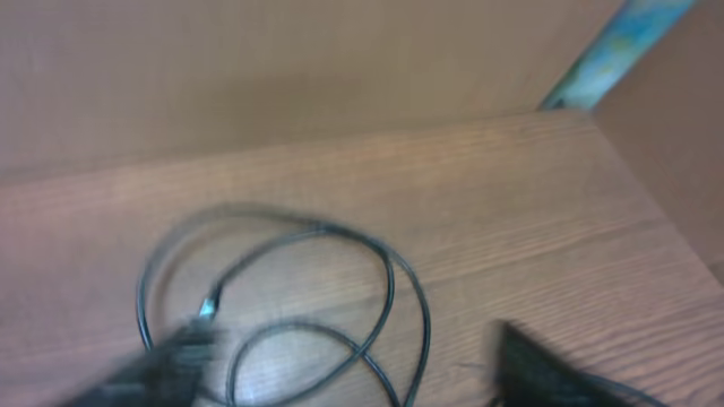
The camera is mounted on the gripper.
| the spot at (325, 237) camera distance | 318 millimetres |
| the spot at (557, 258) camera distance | 341 millimetres |
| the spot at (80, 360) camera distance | 246 millimetres |
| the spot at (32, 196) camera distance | 300 millimetres |
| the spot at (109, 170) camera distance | 322 millimetres |
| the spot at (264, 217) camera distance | 320 millimetres |
